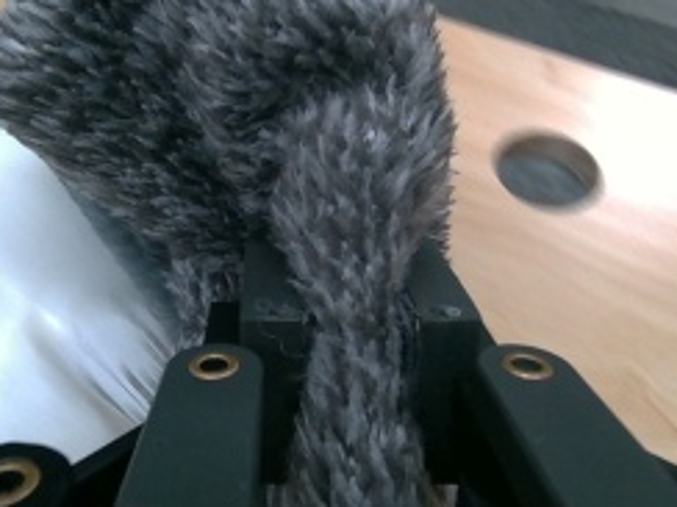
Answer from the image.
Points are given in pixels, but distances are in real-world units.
(1) What is the distance between the spot at pixel (581, 236) and the spot at pixel (495, 422), measured point to point? Answer in a sentence.
Solution: The actual distance between the spot at pixel (581, 236) and the spot at pixel (495, 422) is close to 23.2 cm.
(2) If I'm looking through this camera, how far away is the spot at pixel (556, 319)? Answer in a sentence.
Solution: From the viewpoint of this photo, the spot at pixel (556, 319) is 25.6 cm away.
(3) Please report the distance between the lens and the spot at pixel (334, 142). Answer in a sentence.
Solution: As far as I can tell, the spot at pixel (334, 142) is 8.0 cm from the camera.
(4) Checking: how far is the spot at pixel (181, 469) from the spot at pixel (31, 23)? Answer in a sentence.
Solution: The vector from the spot at pixel (181, 469) to the spot at pixel (31, 23) has a length of 6.8 cm.
(5) I want to know how far the spot at pixel (31, 23) is from the camera. Answer in a sentence.
Solution: Relative to the camera, the spot at pixel (31, 23) sits at a depth of 8.3 cm.
